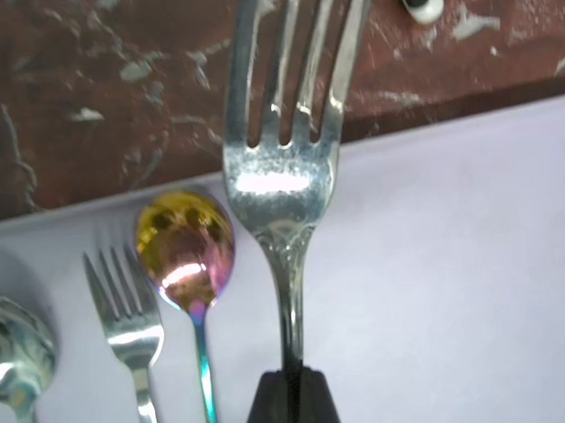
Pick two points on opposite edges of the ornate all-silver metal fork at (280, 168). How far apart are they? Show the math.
Real span ≈ 2.6 cm
Opposite edges: (223, 159), (335, 177)
Apparent span = √((335 − 223)² + (177 − 159)²) = 113 px
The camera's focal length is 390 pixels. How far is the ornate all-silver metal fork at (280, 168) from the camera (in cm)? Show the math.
Distance from the camera = focal length × real span ÷ apparent span = 390 × 2.6 ÷ 113 = 9.0 cm
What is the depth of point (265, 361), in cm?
17.6
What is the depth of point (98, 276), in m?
0.165
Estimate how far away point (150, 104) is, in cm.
16.8
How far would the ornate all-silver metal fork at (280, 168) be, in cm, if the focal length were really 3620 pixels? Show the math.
Distance from the camera = focal length × real span ÷ apparent span = 3620 × 2.6 ÷ 113 = 83.3 cm
